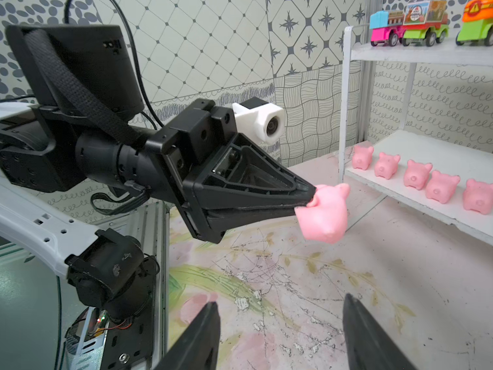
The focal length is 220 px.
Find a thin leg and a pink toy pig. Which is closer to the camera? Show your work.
Thin leg: pixel (342, 165), depth ≈ 38.5 cm
Pink toy pig: pixel (322, 219), depth ≈ 14.1 cm
Comparison: 14.1 < 38.5
Answer: pink toy pig
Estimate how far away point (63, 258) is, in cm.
29.2
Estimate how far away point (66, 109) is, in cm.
15.3
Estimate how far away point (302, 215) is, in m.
0.151
